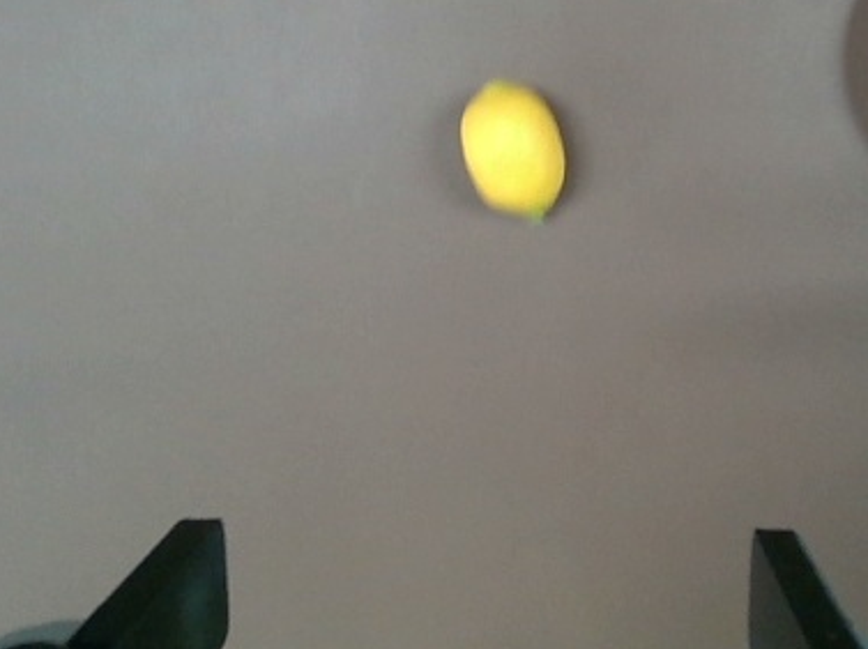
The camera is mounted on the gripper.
Operator: What is the forward (approach-axis) distance from the jaw tips to the lemon at 512,148, in millimetres? Just the number.
Robot: 400
Operator: How far do you have to raise or lower the gripper, in its own frame, to point straight at the lemon at 512,148, in millimetres? Just the number. Use signs: + is down.
Robot: -82
